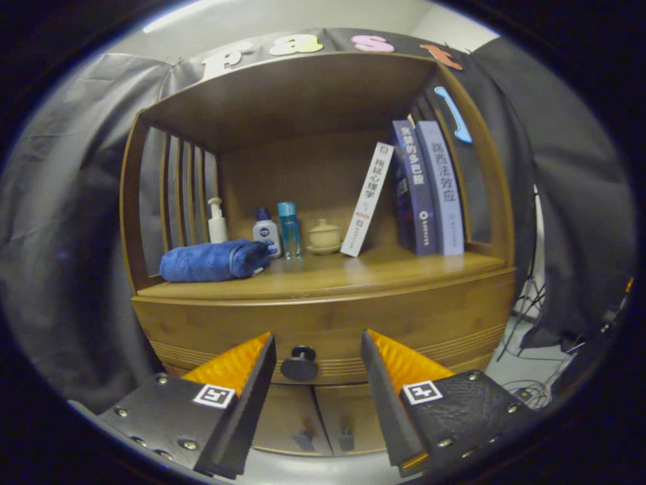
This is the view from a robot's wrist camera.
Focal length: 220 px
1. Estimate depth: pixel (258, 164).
56.0 cm
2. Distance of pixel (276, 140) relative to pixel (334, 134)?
16.1 cm
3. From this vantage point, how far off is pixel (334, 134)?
54.0 cm
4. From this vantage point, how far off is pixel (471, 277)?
20.2 cm
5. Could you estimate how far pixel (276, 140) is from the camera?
54.5 cm
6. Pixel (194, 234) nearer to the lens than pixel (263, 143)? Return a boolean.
true
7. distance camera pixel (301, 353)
20.5 cm
